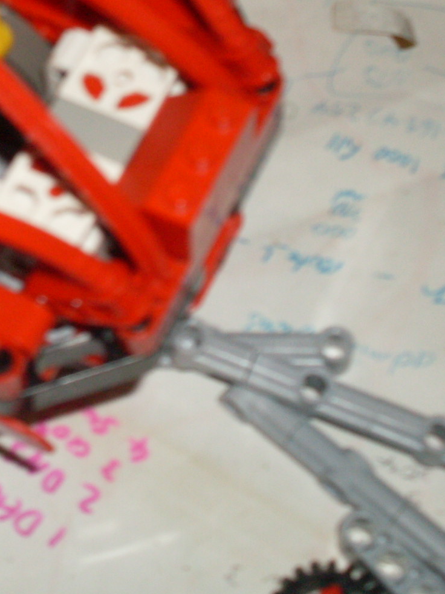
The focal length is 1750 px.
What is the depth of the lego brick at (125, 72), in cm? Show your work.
Endpoints: (63, 33), (181, 92)
Physical size ≈ 2.3 cm
Size in the image = sqrt((181 - 63)^2 + (92 - 33)^2) = 132 px
Distance from the camera = focal length * physical size / size in the image = 1750 * 2.3 / 132 = 30.5 cm
